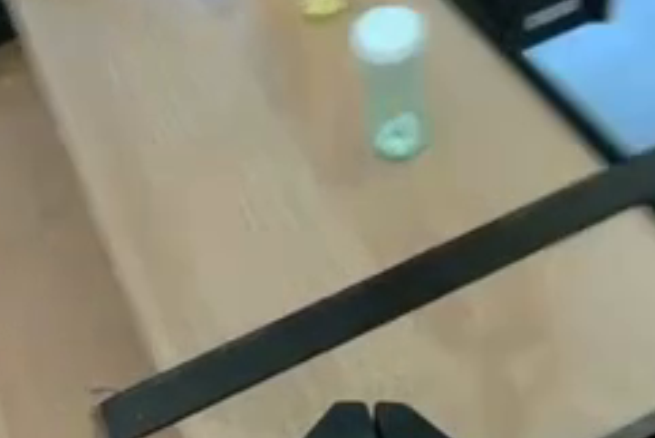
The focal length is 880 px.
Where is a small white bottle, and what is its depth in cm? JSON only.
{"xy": [387, 36], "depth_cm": 33.8}
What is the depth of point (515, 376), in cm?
30.9
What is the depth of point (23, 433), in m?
0.380
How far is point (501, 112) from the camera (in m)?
0.384
